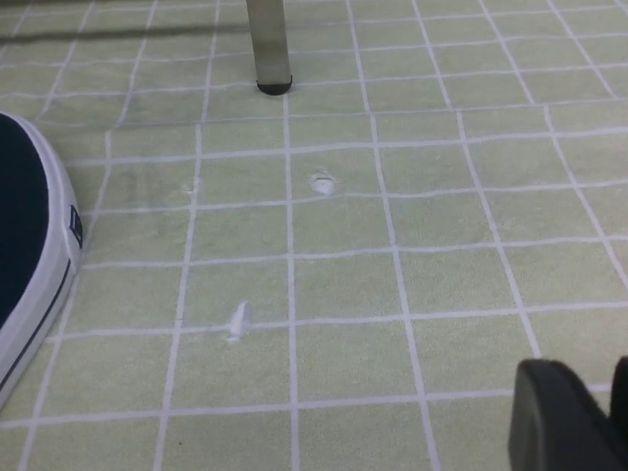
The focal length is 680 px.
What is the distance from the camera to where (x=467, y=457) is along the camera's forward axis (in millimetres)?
234

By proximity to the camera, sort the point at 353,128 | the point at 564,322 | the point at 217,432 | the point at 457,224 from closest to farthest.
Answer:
the point at 217,432, the point at 564,322, the point at 457,224, the point at 353,128

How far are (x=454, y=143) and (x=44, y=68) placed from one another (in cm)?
27.2

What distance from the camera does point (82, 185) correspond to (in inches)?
13.91

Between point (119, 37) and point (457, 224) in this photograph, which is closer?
point (457, 224)

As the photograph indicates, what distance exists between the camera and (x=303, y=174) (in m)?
0.35

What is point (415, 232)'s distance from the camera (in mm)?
319

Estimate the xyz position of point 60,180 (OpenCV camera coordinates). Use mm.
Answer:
(-116, -25, 314)

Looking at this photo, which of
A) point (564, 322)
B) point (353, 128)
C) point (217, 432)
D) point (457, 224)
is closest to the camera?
point (217, 432)

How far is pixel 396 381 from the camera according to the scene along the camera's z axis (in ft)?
0.85

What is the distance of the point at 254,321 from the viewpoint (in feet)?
0.93

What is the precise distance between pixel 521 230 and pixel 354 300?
9.0 cm

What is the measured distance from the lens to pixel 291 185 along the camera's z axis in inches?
13.72

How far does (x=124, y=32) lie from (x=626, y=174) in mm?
340

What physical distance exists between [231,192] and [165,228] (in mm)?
39

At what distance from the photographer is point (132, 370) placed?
0.875 feet

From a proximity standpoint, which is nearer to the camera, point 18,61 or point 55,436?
point 55,436

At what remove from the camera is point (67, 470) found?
236mm

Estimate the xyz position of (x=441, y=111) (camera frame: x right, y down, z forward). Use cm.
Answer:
(7.3, -7.2, 39.3)

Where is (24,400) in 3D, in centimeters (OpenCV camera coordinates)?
(-11.0, 6.3, 25.9)

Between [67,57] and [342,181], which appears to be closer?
[342,181]

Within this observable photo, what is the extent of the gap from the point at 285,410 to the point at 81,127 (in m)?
0.23

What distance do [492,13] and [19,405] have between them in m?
0.39
